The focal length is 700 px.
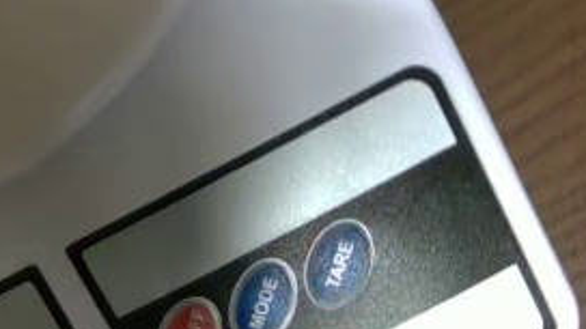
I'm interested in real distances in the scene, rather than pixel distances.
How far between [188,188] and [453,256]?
0.047m

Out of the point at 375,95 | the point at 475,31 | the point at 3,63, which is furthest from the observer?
the point at 475,31

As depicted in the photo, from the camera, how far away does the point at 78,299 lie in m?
0.114

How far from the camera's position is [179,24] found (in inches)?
4.41

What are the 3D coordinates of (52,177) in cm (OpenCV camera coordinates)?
(-3.9, 0.2, 11.0)

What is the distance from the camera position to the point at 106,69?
10.4cm

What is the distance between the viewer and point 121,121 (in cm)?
11.2

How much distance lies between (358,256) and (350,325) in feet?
0.040

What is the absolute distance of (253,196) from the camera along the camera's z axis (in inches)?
4.64

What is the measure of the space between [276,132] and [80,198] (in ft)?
0.112

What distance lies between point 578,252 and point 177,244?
0.265 feet

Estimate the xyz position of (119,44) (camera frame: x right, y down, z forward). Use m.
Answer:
(-0.027, -0.018, 0.104)

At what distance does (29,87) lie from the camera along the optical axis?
0.100 metres

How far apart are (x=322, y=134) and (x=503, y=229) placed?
0.115 feet

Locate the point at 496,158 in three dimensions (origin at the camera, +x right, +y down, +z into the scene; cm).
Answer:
(3.3, -0.1, 12.5)

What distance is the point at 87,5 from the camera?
0.327ft

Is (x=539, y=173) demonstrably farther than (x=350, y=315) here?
Yes

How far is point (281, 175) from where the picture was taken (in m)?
0.118

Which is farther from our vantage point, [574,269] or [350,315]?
[574,269]

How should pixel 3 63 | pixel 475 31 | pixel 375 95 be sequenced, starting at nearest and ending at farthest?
pixel 3 63, pixel 375 95, pixel 475 31

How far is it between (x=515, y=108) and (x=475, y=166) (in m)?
0.028

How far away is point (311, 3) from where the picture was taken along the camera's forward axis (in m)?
0.117

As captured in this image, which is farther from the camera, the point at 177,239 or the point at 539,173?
the point at 539,173
